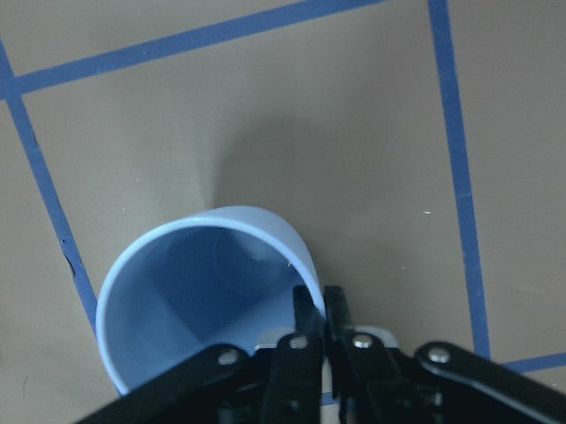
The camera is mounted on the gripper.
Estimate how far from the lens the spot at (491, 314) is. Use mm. Depth: 231 mm.
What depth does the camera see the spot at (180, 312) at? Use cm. The depth is 19 cm.
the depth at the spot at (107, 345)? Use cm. Maybe 14 cm.
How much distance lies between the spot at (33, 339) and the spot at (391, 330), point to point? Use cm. Estimated: 21 cm.
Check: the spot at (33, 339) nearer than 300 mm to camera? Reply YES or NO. YES.
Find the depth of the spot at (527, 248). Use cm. It's 22 cm away.
